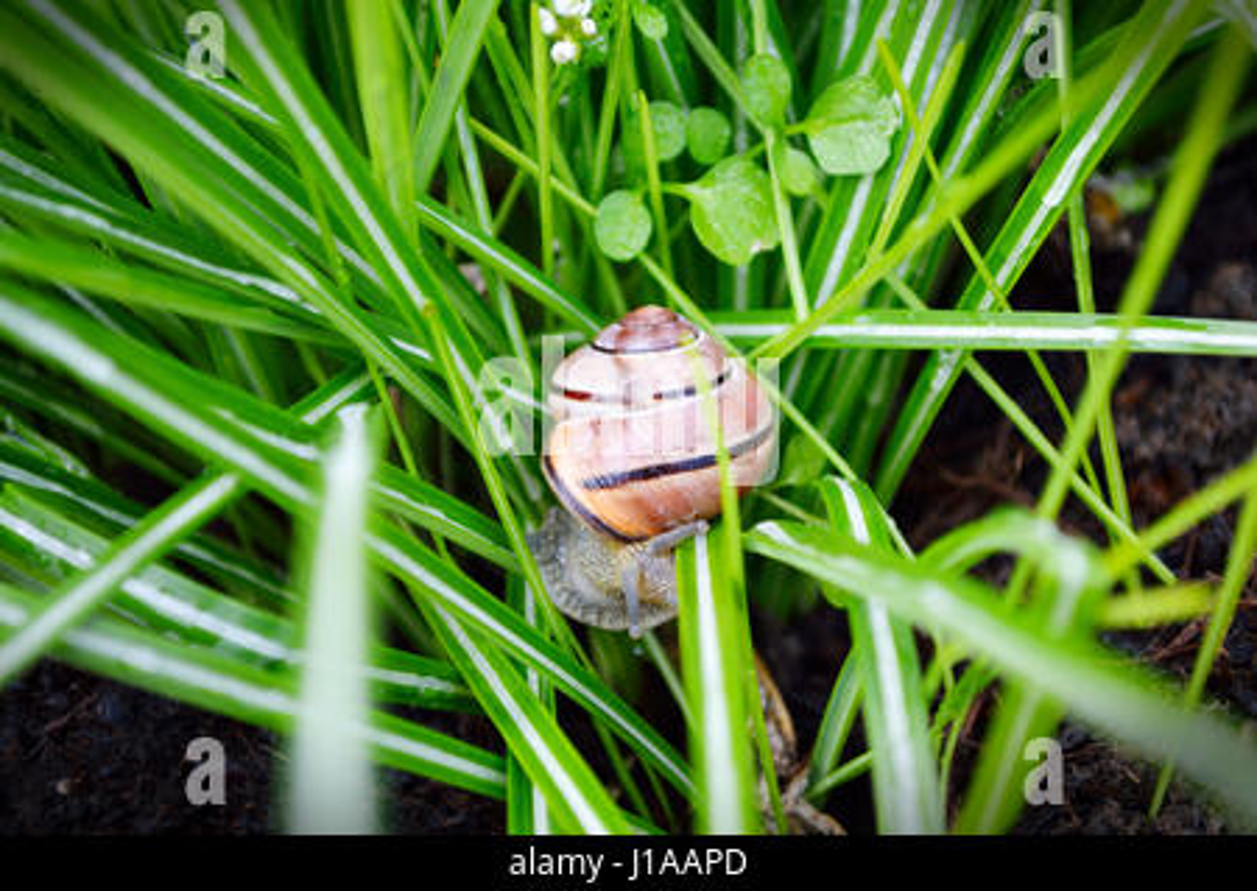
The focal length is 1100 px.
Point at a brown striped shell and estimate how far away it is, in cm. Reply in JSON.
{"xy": [652, 425], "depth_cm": 11.3}
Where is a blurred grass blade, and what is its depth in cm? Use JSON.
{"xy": [333, 646], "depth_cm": 7.0}
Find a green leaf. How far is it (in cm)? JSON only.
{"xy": [733, 210], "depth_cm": 11.3}
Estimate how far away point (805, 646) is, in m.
0.144
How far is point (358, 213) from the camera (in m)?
0.099
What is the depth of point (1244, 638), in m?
0.109
